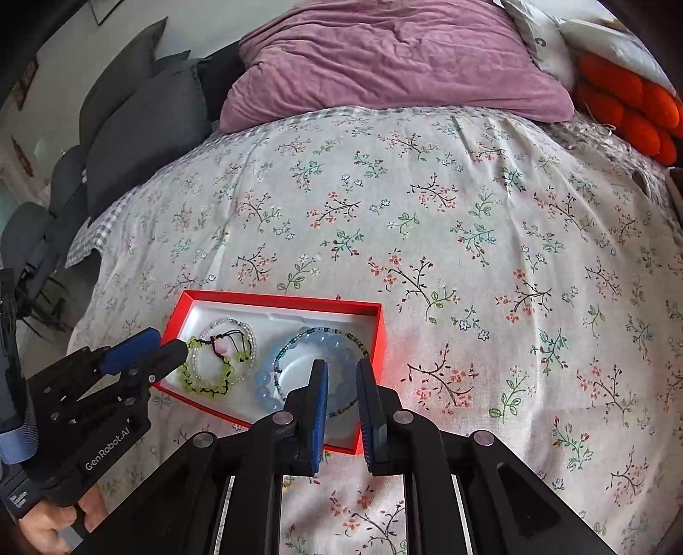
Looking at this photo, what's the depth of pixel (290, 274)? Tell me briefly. Pixel (290, 274) sits about 256 mm away.
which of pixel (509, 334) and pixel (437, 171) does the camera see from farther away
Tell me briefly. It's pixel (437, 171).
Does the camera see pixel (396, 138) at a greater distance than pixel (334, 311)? yes
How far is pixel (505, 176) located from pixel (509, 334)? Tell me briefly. I'd say 189 mm.
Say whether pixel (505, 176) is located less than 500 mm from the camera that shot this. yes
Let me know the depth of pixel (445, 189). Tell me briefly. Around 260 mm.
